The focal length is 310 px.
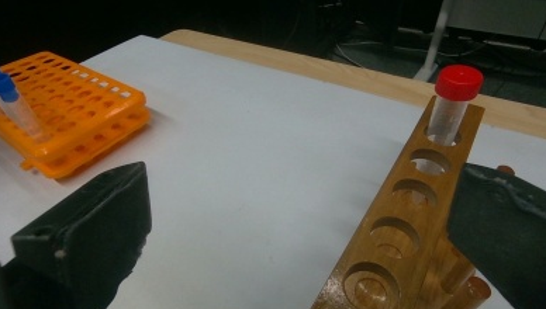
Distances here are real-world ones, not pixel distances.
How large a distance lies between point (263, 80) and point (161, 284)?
298 millimetres

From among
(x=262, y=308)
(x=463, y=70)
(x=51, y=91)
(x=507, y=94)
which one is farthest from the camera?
(x=507, y=94)

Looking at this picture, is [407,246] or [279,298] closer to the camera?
[407,246]

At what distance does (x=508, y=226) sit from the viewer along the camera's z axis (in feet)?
0.224

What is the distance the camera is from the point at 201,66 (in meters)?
0.477

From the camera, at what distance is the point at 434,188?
16.5 centimetres

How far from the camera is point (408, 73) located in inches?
63.78

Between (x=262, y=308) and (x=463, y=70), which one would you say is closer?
(x=463, y=70)

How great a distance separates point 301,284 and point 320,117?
202 millimetres

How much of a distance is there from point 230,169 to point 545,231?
264 mm

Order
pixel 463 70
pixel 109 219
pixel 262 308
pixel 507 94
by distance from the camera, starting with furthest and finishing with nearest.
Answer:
1. pixel 507 94
2. pixel 262 308
3. pixel 463 70
4. pixel 109 219

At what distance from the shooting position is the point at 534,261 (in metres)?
0.063

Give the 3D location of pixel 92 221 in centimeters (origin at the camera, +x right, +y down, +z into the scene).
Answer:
(-3.6, 1.3, 6.0)

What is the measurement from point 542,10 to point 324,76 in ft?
4.367

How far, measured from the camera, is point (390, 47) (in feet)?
5.165

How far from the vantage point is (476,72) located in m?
0.167

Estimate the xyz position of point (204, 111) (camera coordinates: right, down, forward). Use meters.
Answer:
(-0.086, -0.054, 0.386)

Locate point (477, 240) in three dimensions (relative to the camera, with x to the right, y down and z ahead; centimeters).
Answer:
(5.1, 2.1, 7.6)

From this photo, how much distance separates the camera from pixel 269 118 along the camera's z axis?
0.365 metres

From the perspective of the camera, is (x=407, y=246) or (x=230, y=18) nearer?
(x=407, y=246)

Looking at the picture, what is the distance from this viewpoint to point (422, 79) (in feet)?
5.060

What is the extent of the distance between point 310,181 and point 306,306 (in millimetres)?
114

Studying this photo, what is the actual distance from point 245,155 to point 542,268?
0.273m
